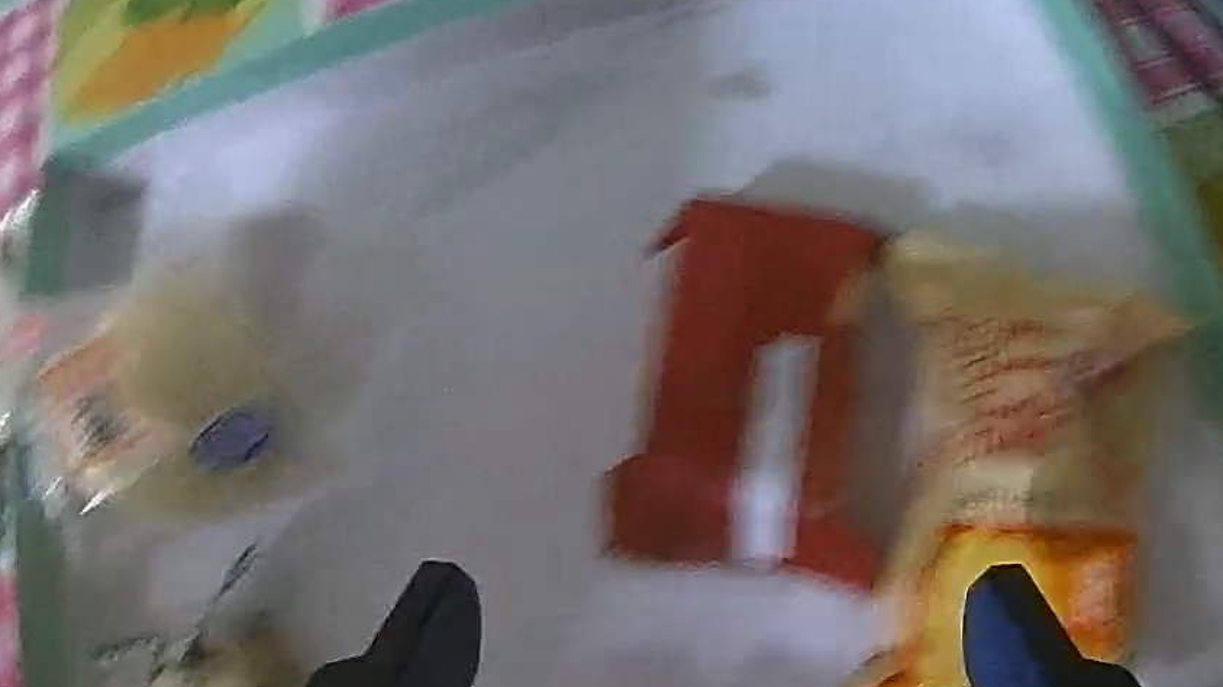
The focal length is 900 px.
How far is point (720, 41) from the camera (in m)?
0.230
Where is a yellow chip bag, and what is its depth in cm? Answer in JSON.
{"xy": [1031, 373], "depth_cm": 15.1}
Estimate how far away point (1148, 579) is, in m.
0.172
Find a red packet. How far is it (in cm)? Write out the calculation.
Location: (741, 471)
Edge pixels: (736, 562), (785, 208)
Size in the image = √((785 − 736)² + (562 − 208)²) = 357 px
Actual size ≈ 7.2 cm
Distance = focal length × actual size / size in the image = 900 × 7.2 / 357 = 18.2 cm
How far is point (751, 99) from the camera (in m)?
0.223
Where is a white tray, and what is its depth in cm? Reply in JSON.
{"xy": [451, 184], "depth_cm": 22.4}
